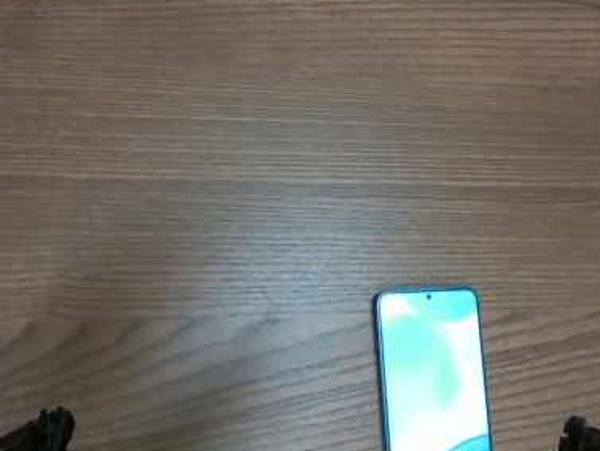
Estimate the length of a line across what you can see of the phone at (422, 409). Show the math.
True size ≈ 7.4 cm
Opposite edges: (383, 413), (487, 404)
Apparent size = √((487 - 383)² + (413 - 404)²) = 104 px
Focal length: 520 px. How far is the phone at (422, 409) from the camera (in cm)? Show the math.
Distance = focal length × true size / apparent size = 520 × 7.4 / 104 = 37.0 cm
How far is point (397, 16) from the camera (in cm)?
39.2
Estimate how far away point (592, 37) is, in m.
0.43
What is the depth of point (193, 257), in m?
0.34
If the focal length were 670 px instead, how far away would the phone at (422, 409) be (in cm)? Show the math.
Distance = focal length × true size / apparent size = 670 × 7.4 / 104 = 47.7 cm
